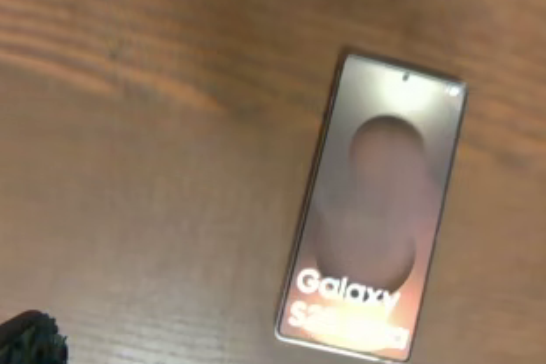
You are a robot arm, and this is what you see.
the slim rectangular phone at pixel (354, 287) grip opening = 7.7 centimeters
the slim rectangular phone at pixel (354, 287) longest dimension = 16.4 centimeters
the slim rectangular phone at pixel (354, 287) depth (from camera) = 31.3 centimeters
